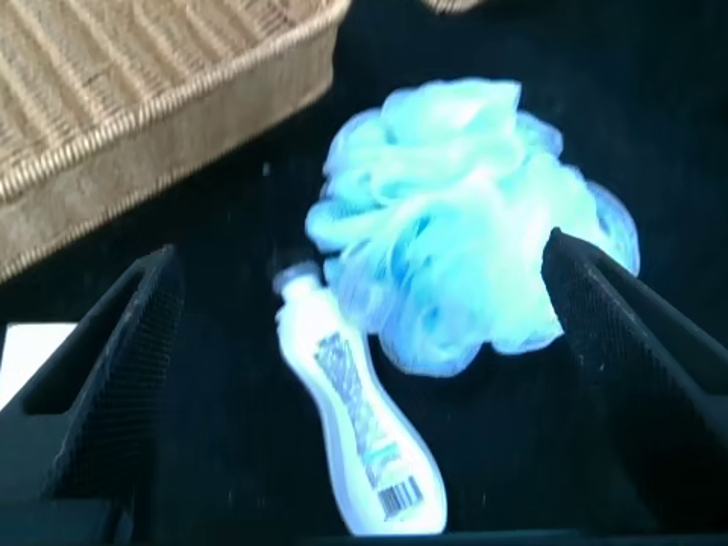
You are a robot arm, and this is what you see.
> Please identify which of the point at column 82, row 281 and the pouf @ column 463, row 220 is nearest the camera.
pouf @ column 463, row 220
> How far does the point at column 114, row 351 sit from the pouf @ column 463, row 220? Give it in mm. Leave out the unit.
142
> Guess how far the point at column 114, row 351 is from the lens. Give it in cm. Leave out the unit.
8.2
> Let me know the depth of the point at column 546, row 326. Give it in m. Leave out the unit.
0.204
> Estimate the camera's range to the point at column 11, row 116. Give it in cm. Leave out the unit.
26.2
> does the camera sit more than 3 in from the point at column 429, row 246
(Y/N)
Y
